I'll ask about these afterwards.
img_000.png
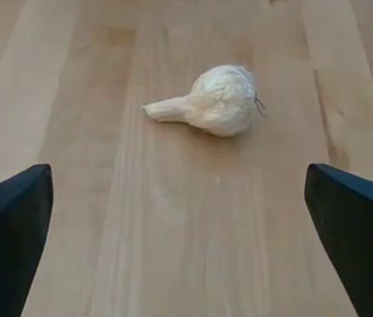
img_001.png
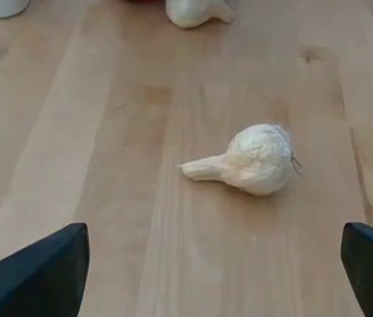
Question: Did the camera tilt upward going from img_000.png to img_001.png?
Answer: Yes.

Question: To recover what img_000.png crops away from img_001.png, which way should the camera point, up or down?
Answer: Up.

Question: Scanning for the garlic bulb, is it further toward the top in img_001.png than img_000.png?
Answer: No.

